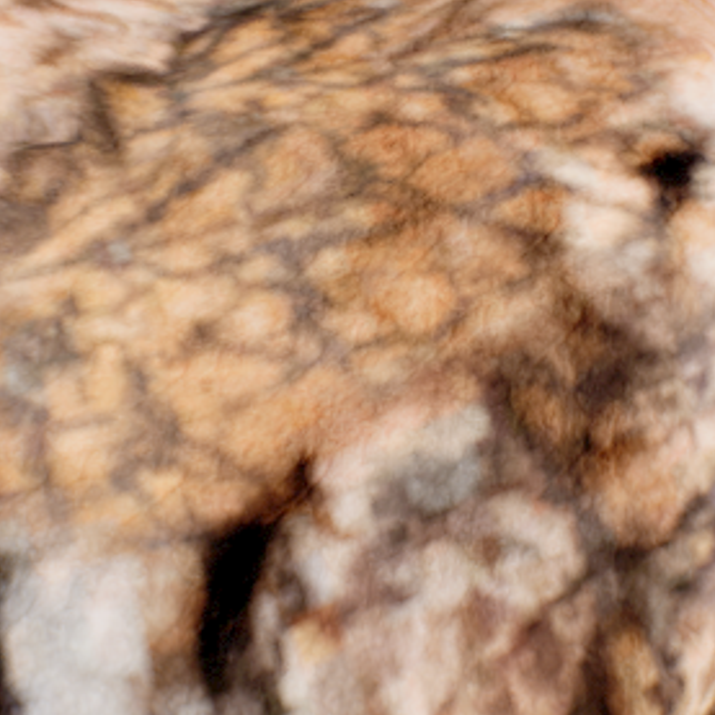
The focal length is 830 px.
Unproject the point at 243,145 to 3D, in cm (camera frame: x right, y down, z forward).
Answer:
(-46, -88, 332)

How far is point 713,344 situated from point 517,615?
1108 mm

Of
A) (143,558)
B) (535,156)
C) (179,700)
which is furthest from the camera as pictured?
(535,156)

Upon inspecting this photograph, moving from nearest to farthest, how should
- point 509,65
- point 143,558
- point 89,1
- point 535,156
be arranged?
point 143,558, point 535,156, point 509,65, point 89,1

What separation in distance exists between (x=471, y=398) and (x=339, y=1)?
2433 mm

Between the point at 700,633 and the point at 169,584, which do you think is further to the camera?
the point at 700,633

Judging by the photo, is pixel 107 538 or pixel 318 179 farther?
pixel 318 179

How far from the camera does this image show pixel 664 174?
9.30ft

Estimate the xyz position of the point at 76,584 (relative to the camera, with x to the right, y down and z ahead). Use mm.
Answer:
(-787, 605, 2578)

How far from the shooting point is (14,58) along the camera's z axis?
362 cm

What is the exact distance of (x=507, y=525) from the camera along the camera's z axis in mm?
2716

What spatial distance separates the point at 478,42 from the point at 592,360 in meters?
1.61

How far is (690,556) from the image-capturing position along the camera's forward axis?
2976 mm

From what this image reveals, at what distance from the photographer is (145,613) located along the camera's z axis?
2.51 meters

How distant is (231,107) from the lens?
11.6 feet

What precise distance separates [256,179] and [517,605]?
1.77 metres

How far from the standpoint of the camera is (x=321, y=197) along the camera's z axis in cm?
307

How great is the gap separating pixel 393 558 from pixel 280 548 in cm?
34

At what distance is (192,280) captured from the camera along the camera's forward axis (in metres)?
3.07

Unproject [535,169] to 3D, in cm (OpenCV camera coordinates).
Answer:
(66, -70, 293)

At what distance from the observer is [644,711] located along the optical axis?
2.88 m

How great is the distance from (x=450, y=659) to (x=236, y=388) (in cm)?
104

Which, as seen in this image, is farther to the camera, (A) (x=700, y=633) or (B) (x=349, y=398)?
(A) (x=700, y=633)
